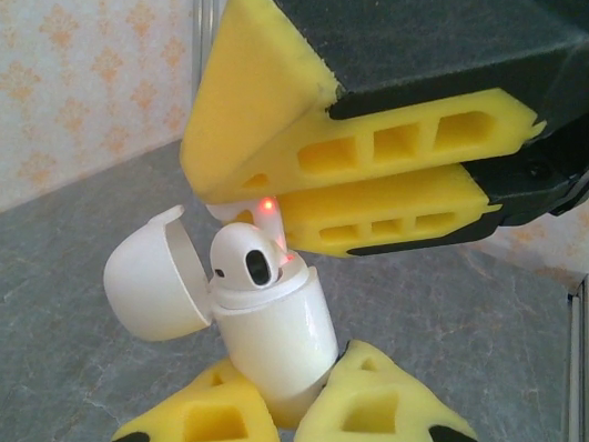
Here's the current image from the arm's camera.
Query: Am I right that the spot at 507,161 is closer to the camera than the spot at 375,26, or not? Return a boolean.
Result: false
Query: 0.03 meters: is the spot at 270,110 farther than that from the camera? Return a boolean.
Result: true
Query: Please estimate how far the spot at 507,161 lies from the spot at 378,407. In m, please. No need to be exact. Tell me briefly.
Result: About 0.06 meters, straight-line.
